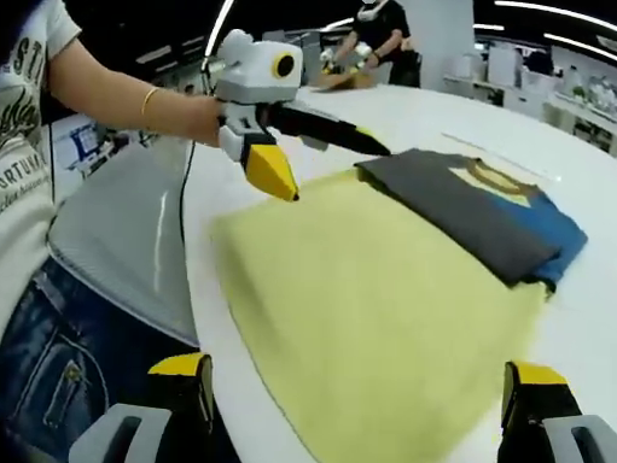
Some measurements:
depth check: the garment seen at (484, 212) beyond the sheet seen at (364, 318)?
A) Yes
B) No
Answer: A)
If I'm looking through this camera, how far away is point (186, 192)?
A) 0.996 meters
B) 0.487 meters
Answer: B)
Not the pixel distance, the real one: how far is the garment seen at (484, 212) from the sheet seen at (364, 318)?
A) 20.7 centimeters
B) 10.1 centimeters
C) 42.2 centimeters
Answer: A)
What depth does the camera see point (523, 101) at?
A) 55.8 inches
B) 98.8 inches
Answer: A)
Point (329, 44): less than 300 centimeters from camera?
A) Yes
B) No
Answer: B)
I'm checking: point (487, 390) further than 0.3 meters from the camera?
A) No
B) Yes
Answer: A)
